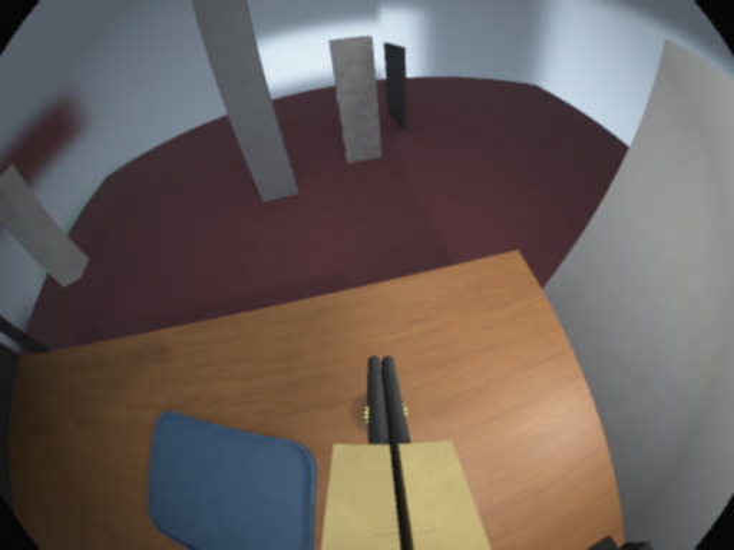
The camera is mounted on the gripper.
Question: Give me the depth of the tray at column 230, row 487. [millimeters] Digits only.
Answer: 235

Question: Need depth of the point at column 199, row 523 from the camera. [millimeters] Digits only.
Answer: 196

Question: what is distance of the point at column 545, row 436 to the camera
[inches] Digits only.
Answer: 9.7

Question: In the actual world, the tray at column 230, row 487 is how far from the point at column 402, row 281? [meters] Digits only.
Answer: 0.393

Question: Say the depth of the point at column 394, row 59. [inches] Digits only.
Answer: 69.7

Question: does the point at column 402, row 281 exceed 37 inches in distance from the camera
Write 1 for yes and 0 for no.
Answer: 0

